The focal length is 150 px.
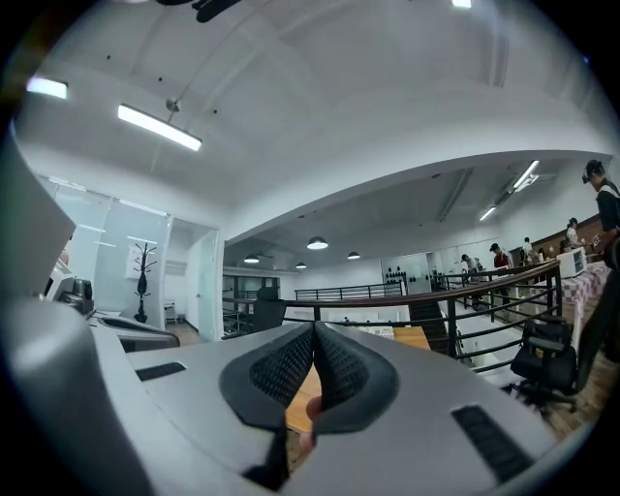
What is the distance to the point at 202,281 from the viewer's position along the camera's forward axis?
3.023 m

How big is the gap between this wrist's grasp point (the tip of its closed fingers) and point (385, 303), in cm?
140.1

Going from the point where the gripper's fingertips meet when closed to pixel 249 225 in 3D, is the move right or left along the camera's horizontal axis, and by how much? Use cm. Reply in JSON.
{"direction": "left", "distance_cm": 123.9}

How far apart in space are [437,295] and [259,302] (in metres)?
1.981

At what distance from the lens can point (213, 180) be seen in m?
2.976

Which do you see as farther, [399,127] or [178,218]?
[178,218]

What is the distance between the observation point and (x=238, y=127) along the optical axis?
2173 mm

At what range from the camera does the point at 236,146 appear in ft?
8.395

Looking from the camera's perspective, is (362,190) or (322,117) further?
(322,117)

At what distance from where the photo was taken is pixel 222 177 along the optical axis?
316.6 cm

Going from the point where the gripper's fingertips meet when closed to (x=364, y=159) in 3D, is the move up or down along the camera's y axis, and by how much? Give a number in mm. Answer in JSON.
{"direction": "up", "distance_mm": 1226}

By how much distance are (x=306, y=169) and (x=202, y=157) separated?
255.5 cm

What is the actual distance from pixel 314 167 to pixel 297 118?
4.072 feet

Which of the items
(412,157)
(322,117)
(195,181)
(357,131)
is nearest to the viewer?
(412,157)

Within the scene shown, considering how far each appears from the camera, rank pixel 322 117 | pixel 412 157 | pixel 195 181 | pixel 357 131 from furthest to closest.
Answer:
1. pixel 195 181
2. pixel 322 117
3. pixel 357 131
4. pixel 412 157

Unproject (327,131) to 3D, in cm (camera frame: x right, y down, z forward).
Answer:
(23.7, -204.9, 211.0)

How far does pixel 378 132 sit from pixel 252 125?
2.293m

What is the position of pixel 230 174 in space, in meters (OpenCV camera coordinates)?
(-2.168, -1.963, 3.256)

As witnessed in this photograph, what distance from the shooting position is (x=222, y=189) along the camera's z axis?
123.00 inches

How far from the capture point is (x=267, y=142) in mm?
2635

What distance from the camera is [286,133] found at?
2477 mm

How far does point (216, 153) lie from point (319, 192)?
271.0 cm

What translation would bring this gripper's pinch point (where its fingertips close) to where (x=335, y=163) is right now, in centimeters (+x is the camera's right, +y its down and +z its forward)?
(31.2, -129.0, 178.2)

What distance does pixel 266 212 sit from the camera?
2.453 metres

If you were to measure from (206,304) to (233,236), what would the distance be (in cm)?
166.1

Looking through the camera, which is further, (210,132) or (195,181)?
(195,181)

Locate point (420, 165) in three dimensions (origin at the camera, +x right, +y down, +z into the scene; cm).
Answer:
(116.4, -93.4, 126.3)
